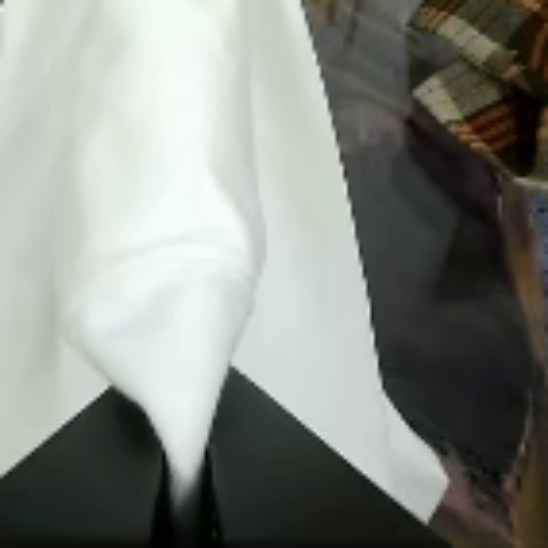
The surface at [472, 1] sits 74.2cm from the camera.
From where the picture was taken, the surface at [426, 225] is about 64.1cm away.
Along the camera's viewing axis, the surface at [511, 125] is 69.4cm out.
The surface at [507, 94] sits 70.1cm from the camera.
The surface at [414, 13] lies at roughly 79.8cm from the camera.
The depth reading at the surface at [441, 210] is 65.3cm.
